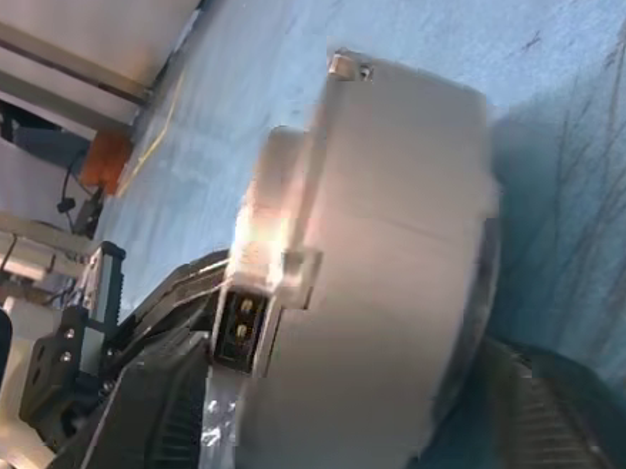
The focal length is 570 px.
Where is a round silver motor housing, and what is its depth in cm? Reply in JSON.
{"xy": [358, 292], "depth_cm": 8.6}
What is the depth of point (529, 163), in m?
0.125
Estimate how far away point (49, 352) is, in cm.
19.9
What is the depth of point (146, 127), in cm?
89.2
